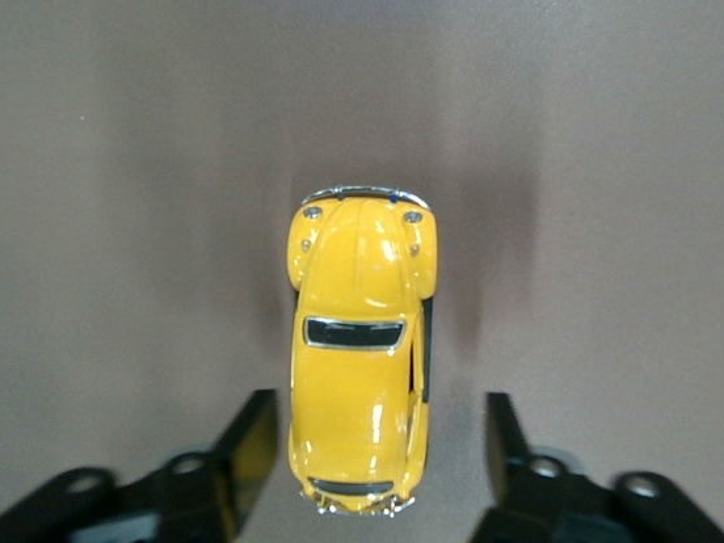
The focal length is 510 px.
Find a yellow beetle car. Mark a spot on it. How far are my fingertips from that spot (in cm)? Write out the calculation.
Where the fingertips would meet: at (385, 415), depth ≈ 16.4 cm
Yellow beetle car: at (361, 241), depth ≈ 14.2 cm
Ahead = object depth − fingertip depth = 14.2 − 16.4 = -2.2 cm
Right of the fingertips ≈ -0.5 cm
Down from the fingertips ≈ -5.6 cm
Total distance = √(ahead² + right² + down²) = √((-2.2)² + (-0.5)² + (-5.6)²) = 6.0 cm
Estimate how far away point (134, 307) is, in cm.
16.7
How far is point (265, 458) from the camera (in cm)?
14.4
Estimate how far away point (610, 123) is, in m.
0.158
